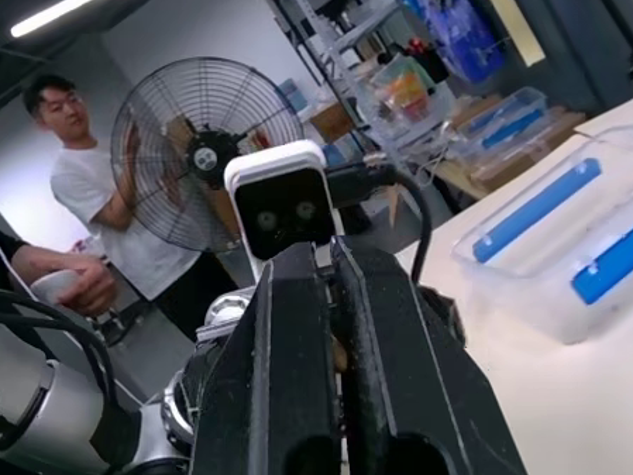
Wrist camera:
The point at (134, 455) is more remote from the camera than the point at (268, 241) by 12.7 cm.
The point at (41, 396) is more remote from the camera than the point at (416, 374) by 25.5 cm.
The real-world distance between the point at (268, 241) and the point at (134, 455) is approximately 21.3 cm.
